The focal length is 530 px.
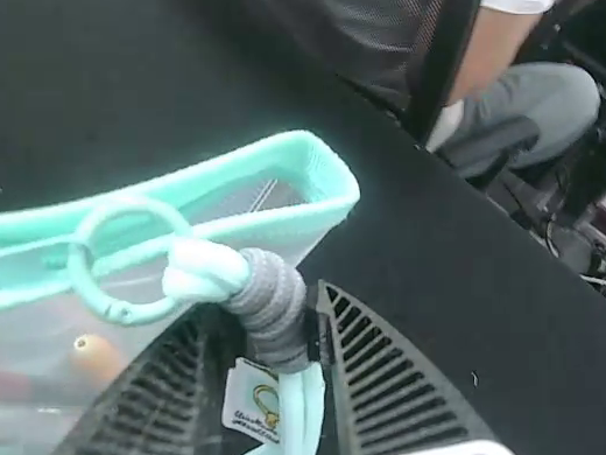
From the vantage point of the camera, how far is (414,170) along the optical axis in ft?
1.558

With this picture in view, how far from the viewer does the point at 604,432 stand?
376 millimetres

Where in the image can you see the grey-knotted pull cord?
(273,291)

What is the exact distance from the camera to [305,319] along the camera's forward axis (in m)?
0.125

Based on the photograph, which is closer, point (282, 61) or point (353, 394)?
point (353, 394)

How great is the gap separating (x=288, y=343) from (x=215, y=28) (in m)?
0.440

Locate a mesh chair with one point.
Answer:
[349, 5]

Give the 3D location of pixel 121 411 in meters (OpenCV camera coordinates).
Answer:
(-0.029, 0.030, 0.087)

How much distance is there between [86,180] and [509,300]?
330 mm

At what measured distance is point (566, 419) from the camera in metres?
0.373

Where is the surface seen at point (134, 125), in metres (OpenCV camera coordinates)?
(-0.127, -0.077, 0.405)

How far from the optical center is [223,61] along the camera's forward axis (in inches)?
18.88

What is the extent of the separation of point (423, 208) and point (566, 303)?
14.3 centimetres

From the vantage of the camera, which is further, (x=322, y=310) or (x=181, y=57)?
(x=181, y=57)

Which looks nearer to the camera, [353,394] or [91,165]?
[353,394]

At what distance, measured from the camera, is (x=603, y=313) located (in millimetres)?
446

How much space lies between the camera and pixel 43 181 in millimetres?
354

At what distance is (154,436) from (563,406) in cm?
37.5

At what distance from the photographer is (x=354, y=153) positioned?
463 millimetres
